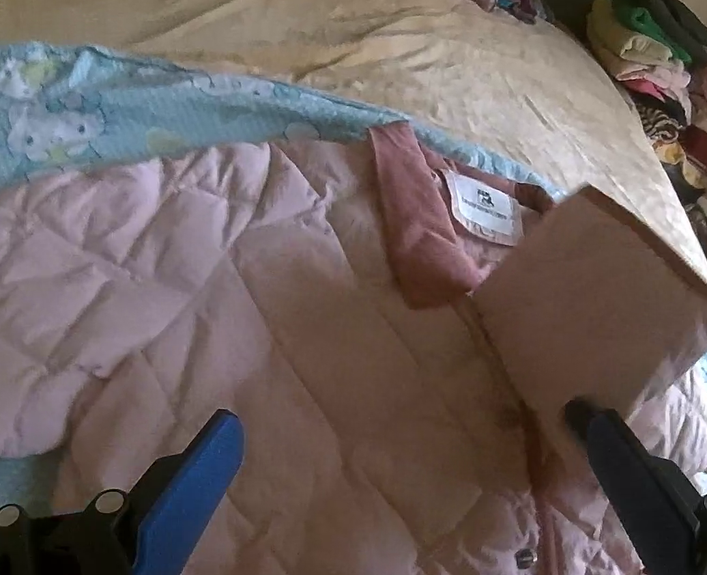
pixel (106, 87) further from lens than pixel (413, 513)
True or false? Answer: True.
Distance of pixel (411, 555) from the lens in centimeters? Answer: 18.9 centimeters.
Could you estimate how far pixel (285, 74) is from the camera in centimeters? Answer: 41.6 centimeters.
